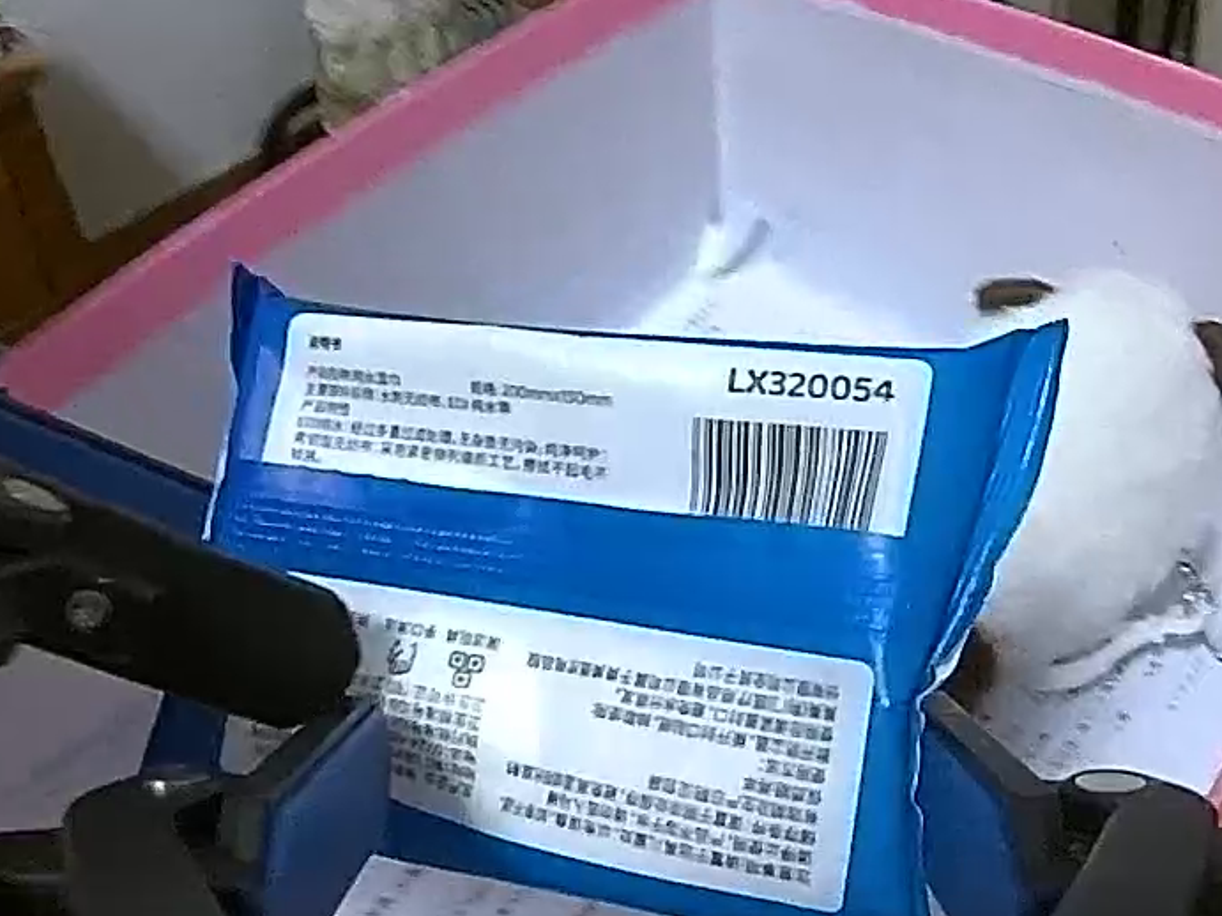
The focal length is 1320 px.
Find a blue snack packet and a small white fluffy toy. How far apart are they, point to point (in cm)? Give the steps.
Blue snack packet: pixel (656, 593), depth: about 14.7 cm
Small white fluffy toy: pixel (1129, 488), depth: about 25.3 cm
Offset across the image: about 9.7 cm
Depth offset = 25.3 - 14.7 = 10.6 cm
Distance = sqrt(offset across the image^2 + depth offset^2) = sqrt(9.7^2 + 10.6^2) = 14.4 cm
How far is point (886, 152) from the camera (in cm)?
33.3
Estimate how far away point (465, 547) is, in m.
0.156
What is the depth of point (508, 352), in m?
0.159
